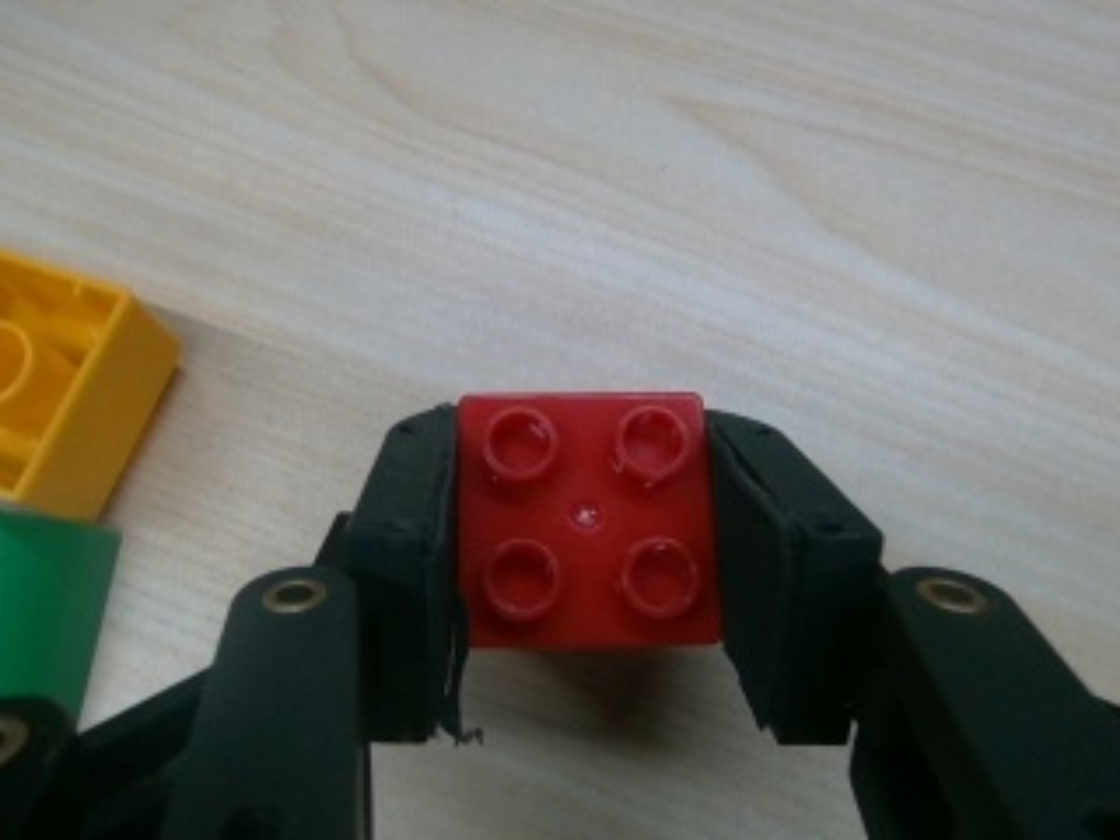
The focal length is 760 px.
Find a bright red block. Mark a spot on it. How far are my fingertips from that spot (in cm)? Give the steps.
Where the fingertips would meet: at (573, 463), depth ≈ 11.2 cm
Bright red block: at (582, 463), depth ≈ 9.0 cm
Forward = object depth - fingertip depth = 9.0 - 11.2 = -2.2 cm
Right of the fingertips ≈ -0.1 cm
Down from the fingertips ≈ -0.1 cm
Total distance = √(forward² + right² + down²) = √((-2.2)² + (-0.1)² + (-0.1)²) = 2.2 cm
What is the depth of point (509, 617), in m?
0.083
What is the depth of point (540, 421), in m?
0.089
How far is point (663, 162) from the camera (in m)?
0.141
